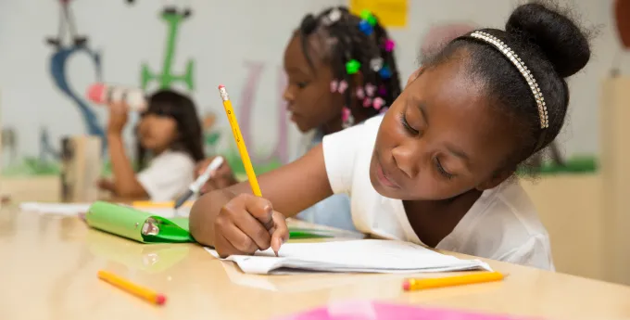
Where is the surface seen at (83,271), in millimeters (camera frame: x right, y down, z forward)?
(-196, 94, 568)

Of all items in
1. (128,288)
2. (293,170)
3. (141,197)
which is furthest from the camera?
(141,197)

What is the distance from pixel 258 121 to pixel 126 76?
0.40m

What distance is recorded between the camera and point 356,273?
575mm

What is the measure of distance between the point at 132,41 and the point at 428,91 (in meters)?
1.35

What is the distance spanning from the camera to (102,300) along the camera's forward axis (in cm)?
45

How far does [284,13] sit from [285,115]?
31 cm

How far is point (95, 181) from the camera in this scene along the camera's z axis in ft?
5.20

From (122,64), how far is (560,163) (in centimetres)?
140

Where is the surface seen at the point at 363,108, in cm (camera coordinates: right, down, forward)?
(10, -11, 137)

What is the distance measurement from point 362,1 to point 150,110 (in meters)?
0.71

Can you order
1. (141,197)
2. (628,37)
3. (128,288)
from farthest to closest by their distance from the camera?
(628,37), (141,197), (128,288)

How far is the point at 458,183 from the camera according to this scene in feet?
2.46

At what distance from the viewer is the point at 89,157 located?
5.14 ft

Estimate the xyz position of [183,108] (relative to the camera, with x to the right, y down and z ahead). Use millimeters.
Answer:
(-373, -148, 1908)

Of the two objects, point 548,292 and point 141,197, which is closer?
point 548,292

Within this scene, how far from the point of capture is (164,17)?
6.28ft

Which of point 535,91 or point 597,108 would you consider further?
point 597,108

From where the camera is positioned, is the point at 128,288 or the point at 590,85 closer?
the point at 128,288

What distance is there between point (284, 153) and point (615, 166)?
1098mm

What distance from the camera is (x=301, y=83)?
1.40m

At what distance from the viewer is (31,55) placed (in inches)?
71.2

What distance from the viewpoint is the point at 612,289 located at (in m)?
0.52
